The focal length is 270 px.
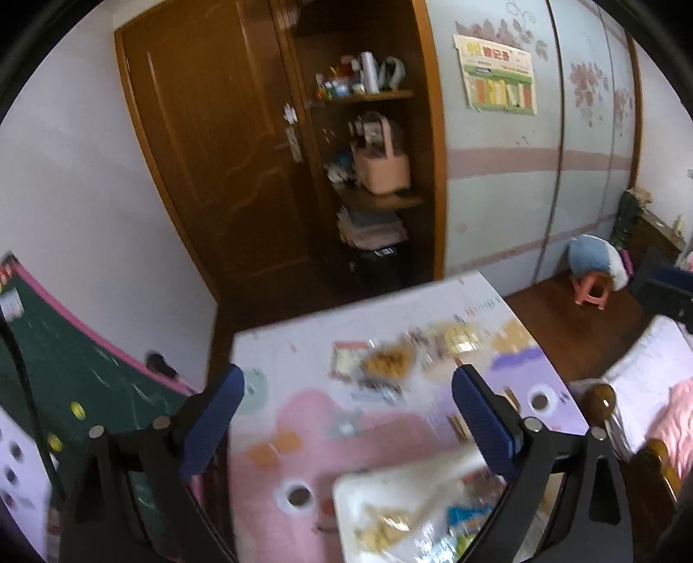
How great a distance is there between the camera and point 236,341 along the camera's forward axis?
24.51 inches

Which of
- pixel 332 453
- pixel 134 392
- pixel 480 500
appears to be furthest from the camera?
pixel 134 392

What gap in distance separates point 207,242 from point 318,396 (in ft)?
4.355

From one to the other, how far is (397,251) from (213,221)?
3.404 feet

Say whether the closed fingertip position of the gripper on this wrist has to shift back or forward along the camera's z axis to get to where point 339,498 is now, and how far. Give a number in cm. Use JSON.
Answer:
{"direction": "forward", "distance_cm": 14.2}

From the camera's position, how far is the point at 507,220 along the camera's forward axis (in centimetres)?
103.3

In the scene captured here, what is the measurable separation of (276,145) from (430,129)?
82.0cm

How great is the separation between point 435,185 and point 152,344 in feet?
4.202

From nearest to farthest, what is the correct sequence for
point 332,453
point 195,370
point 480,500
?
point 480,500, point 332,453, point 195,370

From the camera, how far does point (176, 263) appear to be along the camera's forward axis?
125.4cm

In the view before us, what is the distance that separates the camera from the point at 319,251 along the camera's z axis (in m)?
1.671

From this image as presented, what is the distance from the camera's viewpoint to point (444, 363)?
0.483m

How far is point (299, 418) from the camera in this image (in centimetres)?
45.3

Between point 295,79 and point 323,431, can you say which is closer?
point 323,431

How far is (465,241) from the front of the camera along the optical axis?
1.058 meters

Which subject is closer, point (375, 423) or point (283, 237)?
point (375, 423)

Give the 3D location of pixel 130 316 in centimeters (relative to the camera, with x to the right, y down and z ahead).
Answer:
(-84.1, 8.9, 79.6)

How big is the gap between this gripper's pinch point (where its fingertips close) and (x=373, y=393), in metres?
0.373

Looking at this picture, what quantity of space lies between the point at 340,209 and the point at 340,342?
107.2 centimetres

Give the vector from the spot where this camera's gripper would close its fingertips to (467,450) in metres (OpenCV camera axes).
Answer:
(0.180, 0.194, 0.179)

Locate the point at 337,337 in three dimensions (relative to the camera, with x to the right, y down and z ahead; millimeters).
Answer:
(-16, 96, 583)

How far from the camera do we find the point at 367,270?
4.349 ft

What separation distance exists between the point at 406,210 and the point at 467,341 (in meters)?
0.817

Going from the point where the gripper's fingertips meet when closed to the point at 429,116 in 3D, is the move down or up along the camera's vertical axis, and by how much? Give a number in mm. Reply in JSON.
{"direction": "up", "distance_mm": 602}

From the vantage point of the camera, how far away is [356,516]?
0.982 feet

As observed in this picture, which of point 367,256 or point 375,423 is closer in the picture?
point 375,423

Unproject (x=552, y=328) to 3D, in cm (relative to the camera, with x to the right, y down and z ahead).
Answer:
(118.7, 20.0, 117.3)
